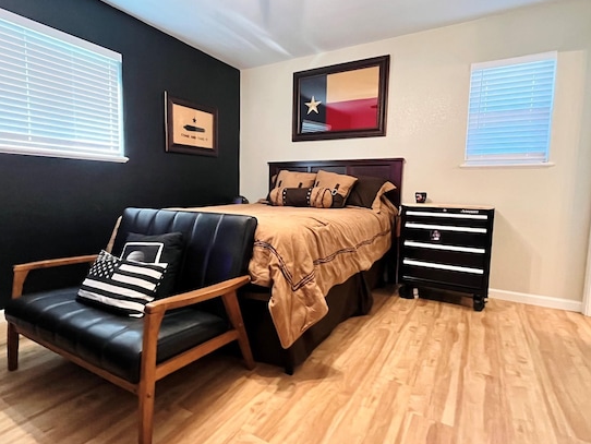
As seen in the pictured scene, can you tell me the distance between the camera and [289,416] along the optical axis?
1.41m

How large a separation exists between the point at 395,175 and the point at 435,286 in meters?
1.21

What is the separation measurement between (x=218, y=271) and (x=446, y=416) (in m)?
1.23

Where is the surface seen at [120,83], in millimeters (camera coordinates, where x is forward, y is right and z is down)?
(2864, -1618, -1278)

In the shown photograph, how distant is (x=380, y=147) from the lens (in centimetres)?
353

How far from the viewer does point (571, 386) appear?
5.65 ft

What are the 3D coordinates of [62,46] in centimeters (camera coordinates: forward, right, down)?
(242, -184, -139)

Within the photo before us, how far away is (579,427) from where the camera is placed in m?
1.42

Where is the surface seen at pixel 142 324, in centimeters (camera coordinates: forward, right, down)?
(135, -66, 44)

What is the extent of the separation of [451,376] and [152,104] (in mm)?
3335

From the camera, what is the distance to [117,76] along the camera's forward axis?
285cm

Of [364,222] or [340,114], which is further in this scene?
[340,114]

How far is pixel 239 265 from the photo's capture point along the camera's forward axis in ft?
5.34

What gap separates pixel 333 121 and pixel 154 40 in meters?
2.06

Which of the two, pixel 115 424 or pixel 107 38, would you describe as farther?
pixel 107 38

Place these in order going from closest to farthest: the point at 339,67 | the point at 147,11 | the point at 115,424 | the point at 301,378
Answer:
the point at 115,424 → the point at 301,378 → the point at 147,11 → the point at 339,67

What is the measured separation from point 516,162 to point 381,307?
177 cm

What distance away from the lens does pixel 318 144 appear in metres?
3.87

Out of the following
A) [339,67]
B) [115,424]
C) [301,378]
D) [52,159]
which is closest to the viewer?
[115,424]

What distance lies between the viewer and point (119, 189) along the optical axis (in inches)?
115

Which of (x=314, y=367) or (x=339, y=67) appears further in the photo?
(x=339, y=67)

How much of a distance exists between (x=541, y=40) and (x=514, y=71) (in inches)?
10.8

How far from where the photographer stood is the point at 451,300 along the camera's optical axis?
3005mm
